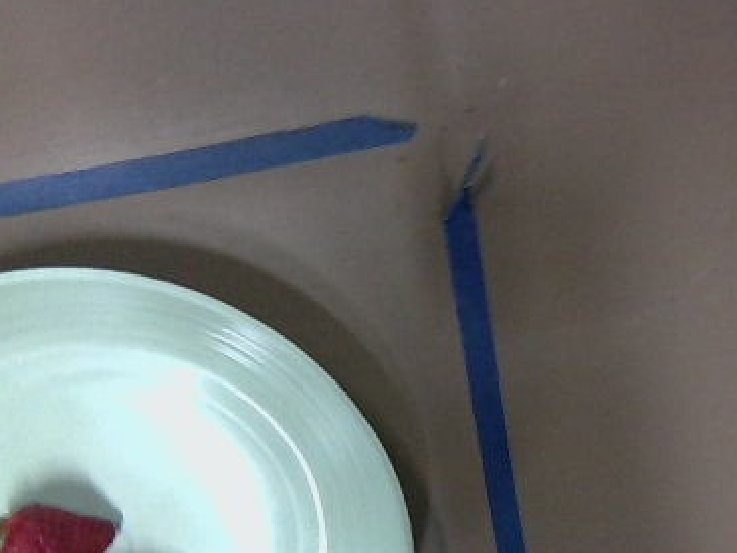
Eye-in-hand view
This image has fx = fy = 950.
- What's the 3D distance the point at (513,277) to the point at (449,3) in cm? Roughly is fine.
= 8
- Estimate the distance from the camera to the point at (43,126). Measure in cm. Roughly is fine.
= 29
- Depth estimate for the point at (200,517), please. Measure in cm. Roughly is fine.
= 32
